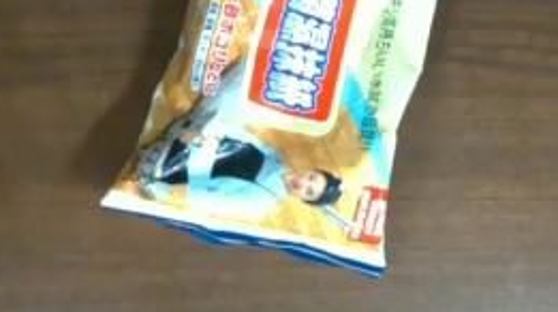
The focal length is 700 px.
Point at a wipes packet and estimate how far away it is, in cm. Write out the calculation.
Position in the image: (257, 169)
Edge pixels: (192, 5), (417, 73)
Size in pixels = √((417 − 192)² + (73 − 5)²) = 235 px
True size ≈ 11.5 cm
Distance = focal length × true size ÷ size in pixels = 700 × 11.5 ÷ 235 = 34.3 cm
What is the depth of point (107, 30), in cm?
35.8
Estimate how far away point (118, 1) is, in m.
0.361
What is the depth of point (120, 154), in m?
0.350
